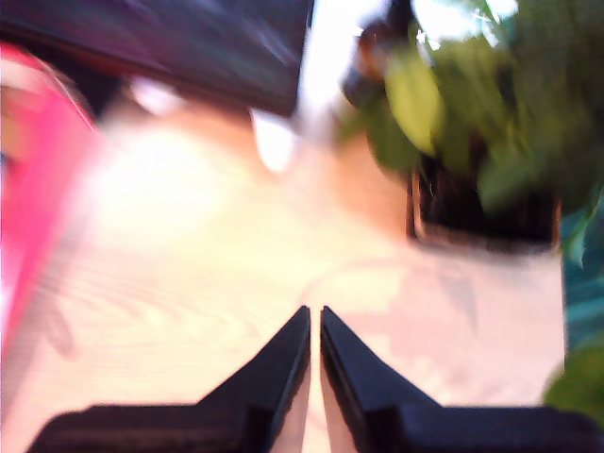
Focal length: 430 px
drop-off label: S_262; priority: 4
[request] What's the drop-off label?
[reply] S_262
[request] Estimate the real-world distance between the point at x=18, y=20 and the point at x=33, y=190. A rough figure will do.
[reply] 116 mm
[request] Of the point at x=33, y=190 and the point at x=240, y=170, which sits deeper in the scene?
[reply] the point at x=240, y=170
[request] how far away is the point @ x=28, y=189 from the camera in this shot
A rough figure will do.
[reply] 313 mm
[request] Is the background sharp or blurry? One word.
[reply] Blurry
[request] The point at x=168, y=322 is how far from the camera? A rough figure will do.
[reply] 348 mm
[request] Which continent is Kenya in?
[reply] Africa
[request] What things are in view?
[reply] A leafy plant, a dark pot-like container, a pinkish-red object, a dark panel, a light wood surface and black gripper fingers.
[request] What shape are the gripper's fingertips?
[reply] Tapered and pointed
